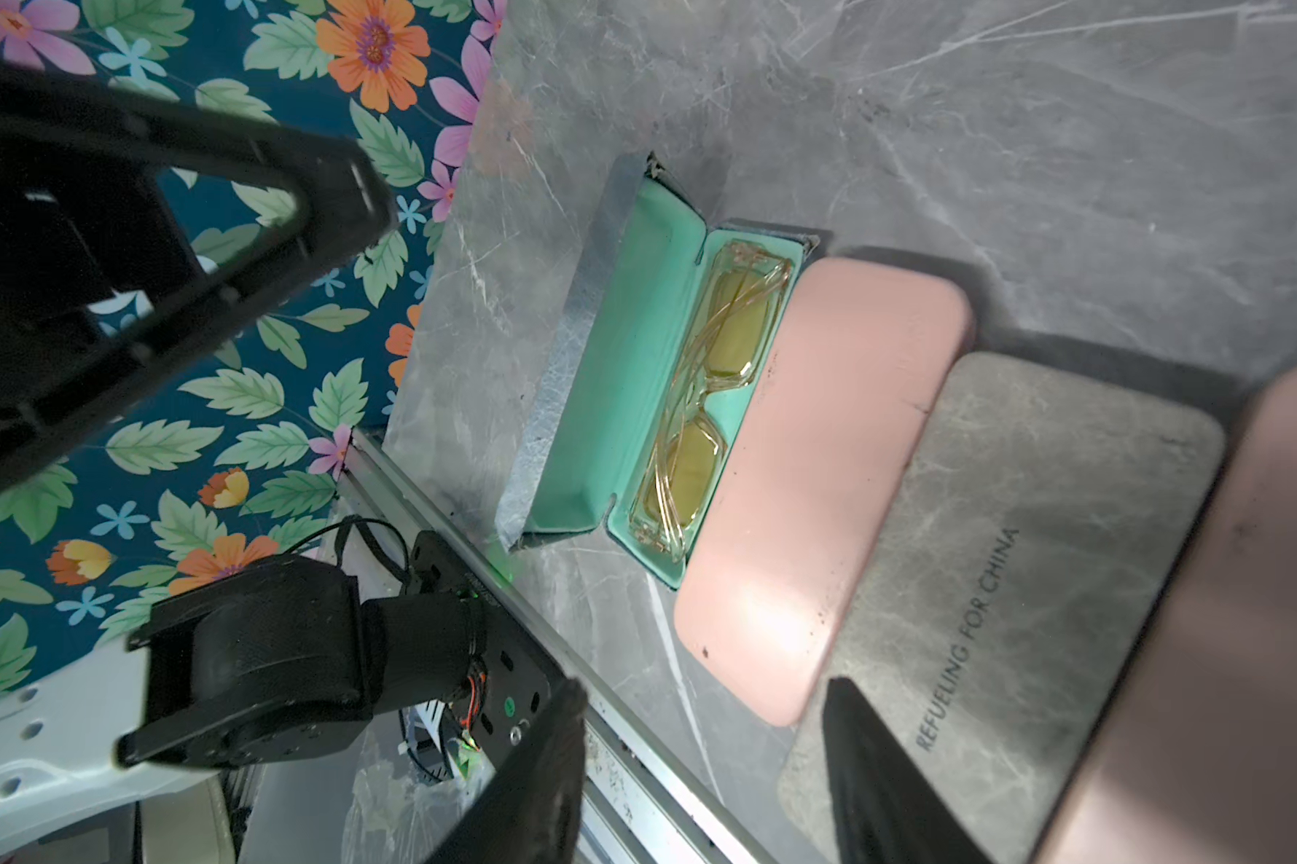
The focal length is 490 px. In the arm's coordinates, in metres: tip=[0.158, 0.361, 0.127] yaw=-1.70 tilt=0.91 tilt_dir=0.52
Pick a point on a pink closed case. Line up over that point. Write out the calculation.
Pink closed case: pixel (801, 485)
Where the gripper would land: (849, 641)
Gap right in the image ≈ -0.015 m
Gap up in the image ≈ 0.049 m
Image right, in the arm's axes = (cos(yaw), sin(yaw)) = (cos(-1.70), sin(-1.70)) = (-0.129, -0.992)
Image up, in the arm's axes = (-sin(yaw), cos(yaw)) = (0.992, -0.129)
Move = gap right * image right + gap up * image up = -0.015 * (-0.129, -0.992) + 0.049 * (0.992, -0.129) = (0.051, 0.009) m
Goal = tip + move = (0.158, 0.361) + (0.051, 0.009) = (0.209, 0.370) m
Length of the move = sqrt(0.051^2 + 0.009^2) = 0.052 m
Lined up already (within 0.02 m)? 0.052 >= 0.02, so no
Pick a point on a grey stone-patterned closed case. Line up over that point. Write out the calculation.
Grey stone-patterned closed case: pixel (1014, 574)
Where the gripper would land: (849, 641)
Gap right in the image ≈ 0.049 m
Gap up in the image ≈ 0.022 m
Image right, in the arm's axes = (cos(yaw), sin(yaw)) = (cos(-1.70), sin(-1.70)) = (-0.129, -0.992)
Image up, in the arm's axes = (-sin(yaw), cos(yaw)) = (0.992, -0.129)
Move = gap right * image right + gap up * image up = 0.049 * (-0.129, -0.992) + 0.022 * (0.992, -0.129) = (0.016, -0.051) m
Goal = tip + move = (0.158, 0.361) + (0.016, -0.051) = (0.174, 0.310) m
Length of the move = sqrt(0.016^2 + (-0.051)^2) = 0.053 m
Lined up already (within 0.02 m)? 0.053 >= 0.02, so no
